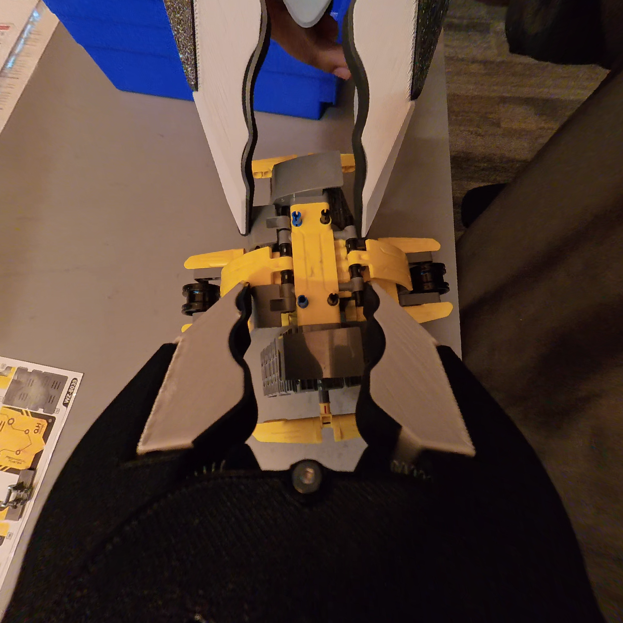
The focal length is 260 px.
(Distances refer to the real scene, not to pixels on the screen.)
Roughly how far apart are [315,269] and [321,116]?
0.927 feet

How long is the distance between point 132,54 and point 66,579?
431 millimetres

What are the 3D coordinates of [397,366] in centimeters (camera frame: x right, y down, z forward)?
(2.7, 1.8, 8.3)

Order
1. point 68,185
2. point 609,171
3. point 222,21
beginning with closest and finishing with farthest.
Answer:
point 222,21 → point 609,171 → point 68,185

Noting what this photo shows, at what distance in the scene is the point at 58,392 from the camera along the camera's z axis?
247 mm

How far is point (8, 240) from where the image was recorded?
0.937 ft

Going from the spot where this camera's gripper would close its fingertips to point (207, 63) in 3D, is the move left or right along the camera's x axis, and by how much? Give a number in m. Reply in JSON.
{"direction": "left", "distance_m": 0.041}

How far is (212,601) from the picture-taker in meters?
0.038

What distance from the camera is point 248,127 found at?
0.381ft

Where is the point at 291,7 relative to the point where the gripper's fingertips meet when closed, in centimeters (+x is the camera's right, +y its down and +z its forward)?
(-0.9, -11.9, -3.8)

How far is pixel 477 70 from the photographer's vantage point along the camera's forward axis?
1329 millimetres

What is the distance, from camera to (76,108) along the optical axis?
0.330 m

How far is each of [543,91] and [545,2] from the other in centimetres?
168.1

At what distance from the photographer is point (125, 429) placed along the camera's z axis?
6.4 cm

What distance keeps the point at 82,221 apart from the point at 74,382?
6.87 inches

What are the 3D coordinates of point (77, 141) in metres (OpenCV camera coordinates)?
(-0.285, -0.206, 0.317)

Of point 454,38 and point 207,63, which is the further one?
point 454,38

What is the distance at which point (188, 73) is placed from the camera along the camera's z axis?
0.105 metres

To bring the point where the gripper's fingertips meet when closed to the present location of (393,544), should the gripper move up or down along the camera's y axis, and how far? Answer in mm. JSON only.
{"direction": "down", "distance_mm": 53}

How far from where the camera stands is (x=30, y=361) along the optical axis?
0.834 feet

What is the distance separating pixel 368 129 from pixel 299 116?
10.26 inches

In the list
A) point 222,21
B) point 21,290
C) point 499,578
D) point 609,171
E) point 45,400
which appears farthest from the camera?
point 21,290

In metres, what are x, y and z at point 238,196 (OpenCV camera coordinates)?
(-0.037, -0.059, 0.133)

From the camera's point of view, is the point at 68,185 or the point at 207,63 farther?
the point at 68,185

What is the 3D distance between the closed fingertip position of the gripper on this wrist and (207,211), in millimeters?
207

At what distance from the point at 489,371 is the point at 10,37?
72.5 centimetres

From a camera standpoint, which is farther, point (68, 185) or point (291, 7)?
point (68, 185)
